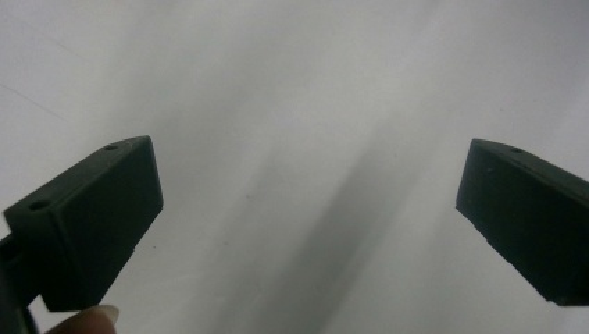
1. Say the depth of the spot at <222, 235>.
13.7cm.
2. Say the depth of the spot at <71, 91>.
13.8cm.
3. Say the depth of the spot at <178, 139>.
13.7cm.
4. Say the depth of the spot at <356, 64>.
13.5cm.
